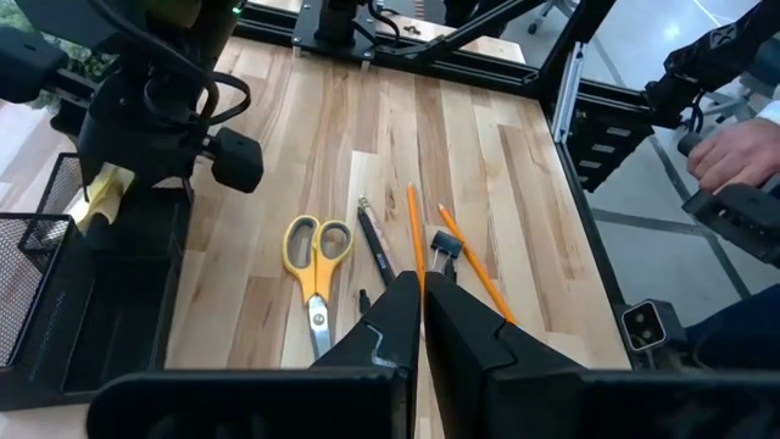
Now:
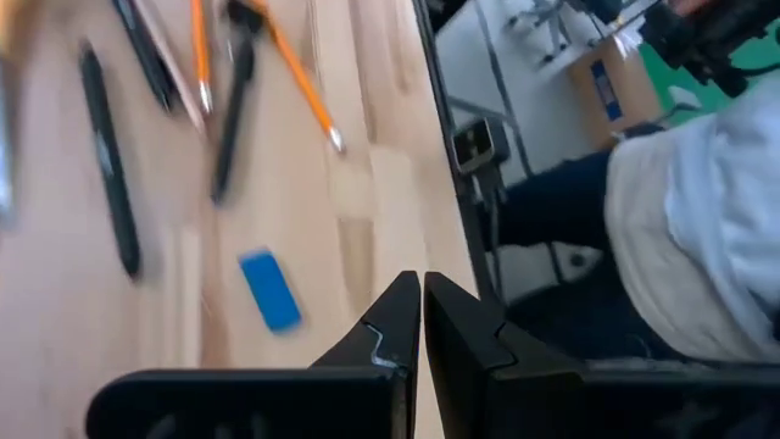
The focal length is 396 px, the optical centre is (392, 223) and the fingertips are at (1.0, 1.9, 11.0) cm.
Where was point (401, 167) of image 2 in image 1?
[576, 350]
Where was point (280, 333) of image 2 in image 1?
out of view
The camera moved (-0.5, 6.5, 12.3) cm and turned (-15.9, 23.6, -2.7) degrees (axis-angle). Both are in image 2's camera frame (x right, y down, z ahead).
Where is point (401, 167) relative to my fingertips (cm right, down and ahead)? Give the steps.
Same point in image 1: (576, 350)
Lens distortion: small
With the camera's turn undone = (576, 350) rotated by (15.9, -23.6, 2.7) degrees = (394, 233)
Shift in y = 233 - 167 = 66 px
Pixels from centre = 233 - 223 = 10 px
Depth = (focal length * move down - pixels from centre * move ahead) / shift = (396 * 6.5 - 10 * 12.3) / 66 = (2574 - 123) / 66 = 2451 / 66 = 37.1 cm
Right of the camera = (x - centre x) * depth / focal length = (401 - 392) * 37.1 / 396 = 0.8 cm
Down from the camera = (y - centre y) * depth / focal length = (167 - 223) * 37.1 / 396 = -5.2 cm
From the fingertips = (right, down, depth) - fingertips = (0.8, -5.2, 37.1) - (1.0, 1.9, 11.0) = (-0.2, -7.1, 26.1) cm
Between the fingers? no
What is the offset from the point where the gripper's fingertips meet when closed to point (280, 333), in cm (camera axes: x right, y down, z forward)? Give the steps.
Same point in image 1: out of view, so can't triangulate
Depth: about 24.7 cm
Right of the camera = (x - centre x) * depth / focal length = (280 - 392) * 24.7 / 396 = -7.0 cm
Down from the camera = (y - centre y) * depth / focal length = (333 - 223) * 24.7 / 396 = 6.9 cm
From the fingertips = (right, down, depth) - fingertips = (-7.0, 6.9, 24.7) - (1.0, 1.9, 11.0) = (-8.0, 5.0, 13.7) cm
Between the fingers? no
